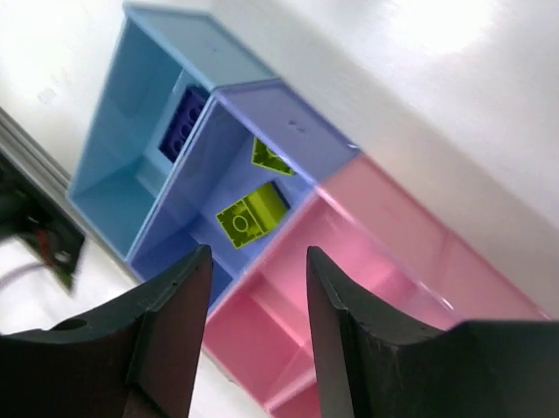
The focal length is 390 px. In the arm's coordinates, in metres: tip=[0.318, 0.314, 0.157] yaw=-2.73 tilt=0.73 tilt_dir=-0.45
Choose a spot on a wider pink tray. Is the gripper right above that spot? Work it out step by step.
Wider pink tray: at (389, 244)
Where the gripper would land: (368, 175)
Error right in the image ≈ 0.034 m
Error up in the image ≈ -0.015 m
Image right, in the arm's axes = (cos(yaw), sin(yaw)) = (cos(-2.73), sin(-2.73)) = (-0.916, -0.400)
Image up, in the arm's axes = (-sin(yaw), cos(yaw)) = (0.400, -0.916)
Move = error right × image right + error up × image up = 0.034 × (-0.916, -0.400) + (-0.015) × (0.400, -0.916) = (-0.037, 0.000) m
Target = tip + move = (0.318, 0.314) + (-0.037, 0.000) = (0.281, 0.314) m
Length of the move = √((-0.037)² + 0.000²) = 0.037 m
Lined up (within 0.02 m)? 0.037 ≥ 0.02, so no
